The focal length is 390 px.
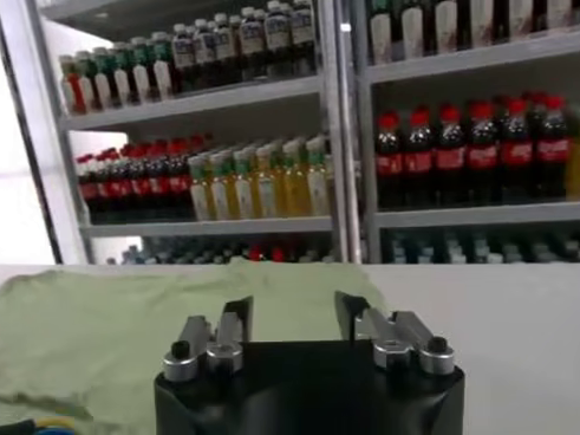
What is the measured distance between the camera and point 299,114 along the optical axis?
134.9 centimetres

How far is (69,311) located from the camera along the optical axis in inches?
18.66

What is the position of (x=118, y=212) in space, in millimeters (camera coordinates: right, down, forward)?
(-564, -17, 1281)

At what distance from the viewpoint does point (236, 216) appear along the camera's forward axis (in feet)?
3.78

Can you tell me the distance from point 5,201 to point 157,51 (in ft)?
6.12

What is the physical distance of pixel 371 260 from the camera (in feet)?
3.35

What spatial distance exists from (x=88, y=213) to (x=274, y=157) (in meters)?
0.71

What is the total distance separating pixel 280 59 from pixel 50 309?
828 mm

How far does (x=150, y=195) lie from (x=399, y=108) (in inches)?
32.59

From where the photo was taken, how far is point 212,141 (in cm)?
137.4

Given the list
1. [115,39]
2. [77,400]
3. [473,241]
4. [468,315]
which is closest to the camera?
[77,400]

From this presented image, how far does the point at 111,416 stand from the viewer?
0.918 feet

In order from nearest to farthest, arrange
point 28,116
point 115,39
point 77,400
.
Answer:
point 77,400 < point 115,39 < point 28,116

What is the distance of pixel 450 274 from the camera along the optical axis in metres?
0.44

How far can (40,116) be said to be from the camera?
6.911ft

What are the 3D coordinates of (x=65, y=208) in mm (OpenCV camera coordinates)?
(-1282, -51, 2216)

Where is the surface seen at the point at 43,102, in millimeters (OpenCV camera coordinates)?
(-1325, -618, 2082)

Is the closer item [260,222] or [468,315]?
[468,315]

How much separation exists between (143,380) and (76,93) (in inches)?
48.01

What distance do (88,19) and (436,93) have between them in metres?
1.16

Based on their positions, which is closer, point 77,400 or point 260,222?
point 77,400

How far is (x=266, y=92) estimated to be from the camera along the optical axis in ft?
3.34

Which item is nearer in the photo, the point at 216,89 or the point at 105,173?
the point at 216,89
